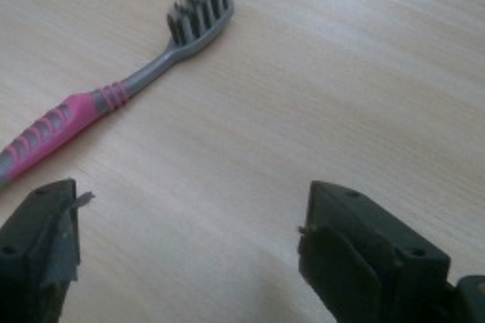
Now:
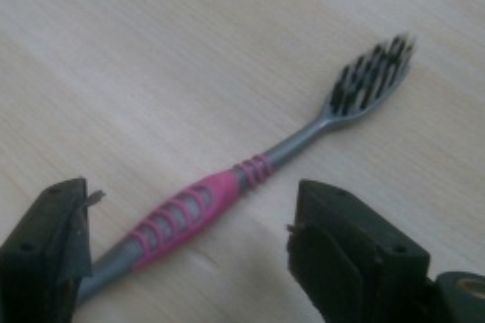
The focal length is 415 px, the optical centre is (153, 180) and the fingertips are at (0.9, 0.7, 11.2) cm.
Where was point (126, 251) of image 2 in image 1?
[1, 164]
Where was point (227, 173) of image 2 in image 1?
[86, 95]
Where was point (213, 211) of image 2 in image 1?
[73, 125]
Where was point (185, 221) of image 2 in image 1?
[49, 133]
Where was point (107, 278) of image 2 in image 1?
out of view
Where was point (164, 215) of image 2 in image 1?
[32, 131]
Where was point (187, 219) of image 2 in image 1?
[50, 131]
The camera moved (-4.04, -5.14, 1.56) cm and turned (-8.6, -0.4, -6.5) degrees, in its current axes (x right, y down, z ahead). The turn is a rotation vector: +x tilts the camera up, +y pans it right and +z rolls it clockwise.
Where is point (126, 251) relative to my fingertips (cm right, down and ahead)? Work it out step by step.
In image 1: (1, 164)
Lens distortion: small
With the camera's turn undone = (1, 164) rotated by (8.6, 0.4, 6.5) degrees = (8, 84)
Parallax in y = 84 - 251 = -167 px
Pixels from centre = 84 - 180 = -96 px
Depth = (focal length * move down - pixels from centre * move ahead) / parallax = (415 * (-5.14) - (-96) * 1.56) / (-167) = (-2133.1 - (-149.76)) / (-167) = -1983.34 / (-167) = 11.9 cm
Right of the camera = (x - centre x) * depth / focal length = (126 - 153) * 11.9 / 415 = -0.8 cm
Down from the camera = (y - centre y) * depth / focal length = (251 - 180) * 11.9 / 415 = 2.0 cm
From the fingertips = (right, down, depth) - fingertips = (-0.8, 2.0, 11.9) - (0.9, 0.7, 11.2) = (-1.7, 1.3, 0.7) cm
Between the fingers? maybe
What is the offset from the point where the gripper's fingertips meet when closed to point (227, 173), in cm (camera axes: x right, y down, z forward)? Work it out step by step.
In image 1: (86, 95)
Lens distortion: small
With the camera's turn undone = (86, 95) rotated by (8.6, 0.4, 6.5) degrees = (100, 20)
Parallax in y = 20 - 173 = -153 px
Pixels from centre = 20 - 180 = -160 px
Depth = (focal length * move down - pixels from centre * move ahead) / parallax = (415 * (-5.14) - (-160) * 1.56) / (-153) = (-2133.1 - (-249.6)) / (-153) = -1883.5 / (-153) = 12.3 cm
Right of the camera = (x - centre x) * depth / focal length = (227 - 153) * 12.3 / 415 = 2.2 cm
Down from the camera = (y - centre y) * depth / focal length = (173 - 180) * 12.3 / 415 = -0.2 cm
From the fingertips = (right, down, depth) - fingertips = (2.2, -0.2, 12.3) - (0.9, 0.7, 11.2) = (1.3, -0.9, 1.1) cm
Between the fingers? maybe
